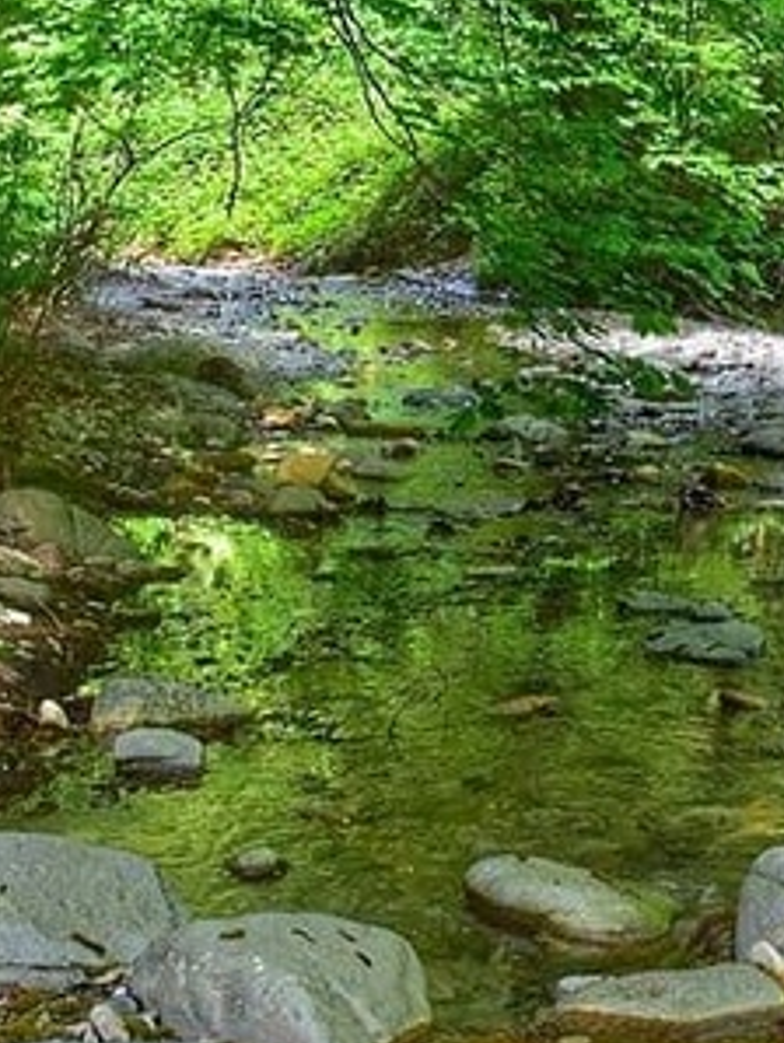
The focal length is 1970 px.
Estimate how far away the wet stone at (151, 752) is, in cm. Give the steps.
Edges: (110, 748), (206, 763)
Physical span: about 29.9 cm
Span in pixels = sqrt((206 - 110)^2 + (763 - 748)^2) = 97 px
Distance = focal length * physical span / span in pixels = 1970 * 29.9 / 97 = 607.2 cm
